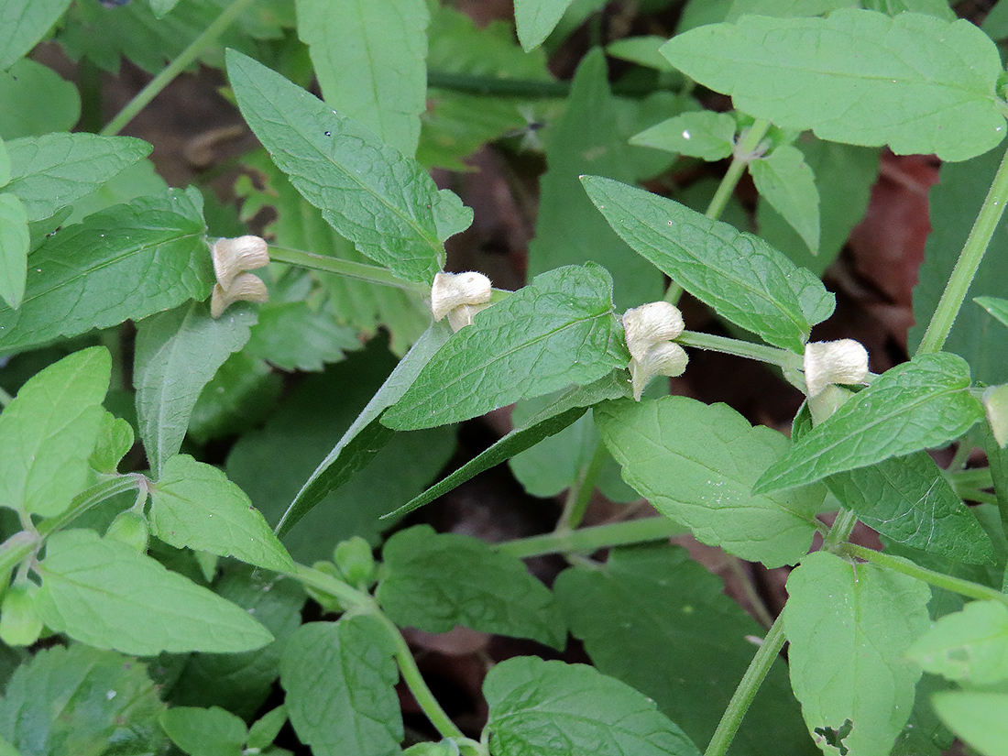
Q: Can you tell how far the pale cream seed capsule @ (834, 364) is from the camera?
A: Approx. 9.6 cm.
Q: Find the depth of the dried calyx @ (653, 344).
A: Approx. 9.9 cm.
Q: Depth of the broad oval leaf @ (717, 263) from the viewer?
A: Approx. 9.7 cm.
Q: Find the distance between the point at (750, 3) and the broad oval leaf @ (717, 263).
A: Approx. 3.2 cm.
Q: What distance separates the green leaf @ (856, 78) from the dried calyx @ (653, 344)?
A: Approx. 2.6 cm.
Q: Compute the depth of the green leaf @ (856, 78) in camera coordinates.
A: Approx. 9.7 cm.
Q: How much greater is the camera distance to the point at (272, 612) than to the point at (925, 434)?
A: Approx. 4.3 cm.
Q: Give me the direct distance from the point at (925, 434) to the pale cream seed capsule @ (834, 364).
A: Approx. 1.1 cm.
